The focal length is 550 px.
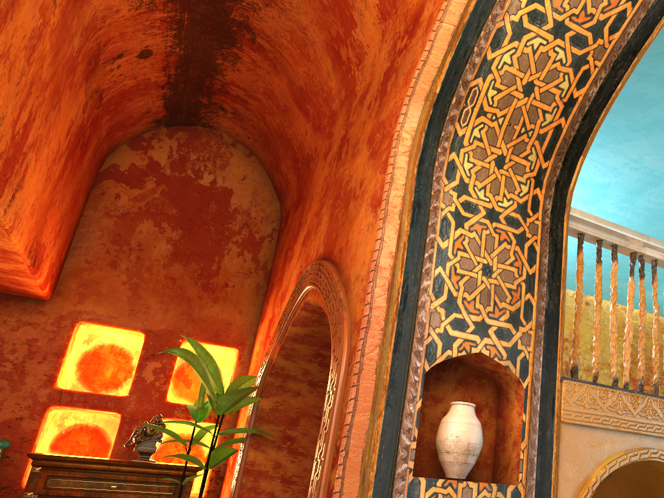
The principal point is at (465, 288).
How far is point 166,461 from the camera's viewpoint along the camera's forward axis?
656 cm

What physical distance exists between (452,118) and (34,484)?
4.86 m

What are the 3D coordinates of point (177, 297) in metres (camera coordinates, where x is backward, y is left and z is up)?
(-6.32, 3.29, -0.10)

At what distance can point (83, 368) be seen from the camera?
251 inches

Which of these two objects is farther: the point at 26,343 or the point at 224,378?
the point at 224,378

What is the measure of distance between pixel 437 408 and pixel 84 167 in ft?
15.7

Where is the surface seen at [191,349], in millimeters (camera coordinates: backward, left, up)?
(-6787, 3349, -745)

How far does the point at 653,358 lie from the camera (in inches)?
150

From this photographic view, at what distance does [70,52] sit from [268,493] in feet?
13.1

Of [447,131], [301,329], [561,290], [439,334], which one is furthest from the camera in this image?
[301,329]

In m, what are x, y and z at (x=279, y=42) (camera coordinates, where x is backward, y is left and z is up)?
(-5.31, 1.83, 2.36)

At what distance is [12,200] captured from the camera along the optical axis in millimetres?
3746

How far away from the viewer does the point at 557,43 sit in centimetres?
314

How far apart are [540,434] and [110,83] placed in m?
5.14

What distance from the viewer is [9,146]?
342cm

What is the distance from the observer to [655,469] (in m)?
3.74

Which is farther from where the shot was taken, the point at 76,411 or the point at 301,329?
the point at 76,411

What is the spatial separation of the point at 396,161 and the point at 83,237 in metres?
4.79

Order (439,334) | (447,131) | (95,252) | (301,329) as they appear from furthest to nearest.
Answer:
(95,252) > (301,329) > (447,131) > (439,334)

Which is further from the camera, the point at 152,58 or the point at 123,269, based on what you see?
the point at 123,269

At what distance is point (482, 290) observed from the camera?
3.09m

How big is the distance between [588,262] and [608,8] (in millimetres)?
5128

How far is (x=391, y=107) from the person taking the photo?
11.9 feet
